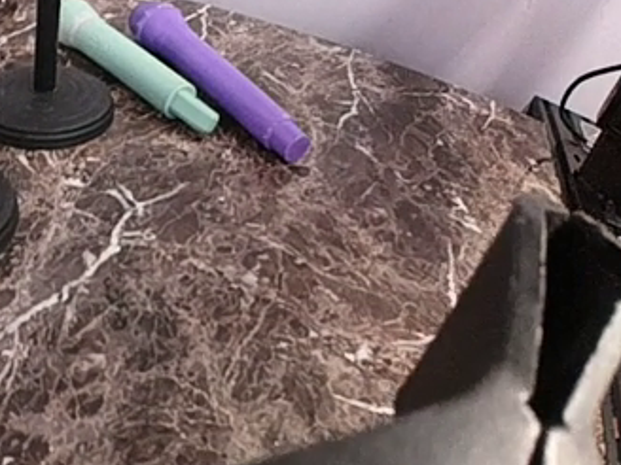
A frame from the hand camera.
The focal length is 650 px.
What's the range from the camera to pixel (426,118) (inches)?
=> 25.0 inches
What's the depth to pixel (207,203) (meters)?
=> 0.432 meters
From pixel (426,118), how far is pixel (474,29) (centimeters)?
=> 20.3 centimeters
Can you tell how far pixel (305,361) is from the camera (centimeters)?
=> 34.9 centimeters
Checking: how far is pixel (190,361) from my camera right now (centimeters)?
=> 32.6 centimeters
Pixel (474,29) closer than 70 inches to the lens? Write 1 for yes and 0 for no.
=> 1
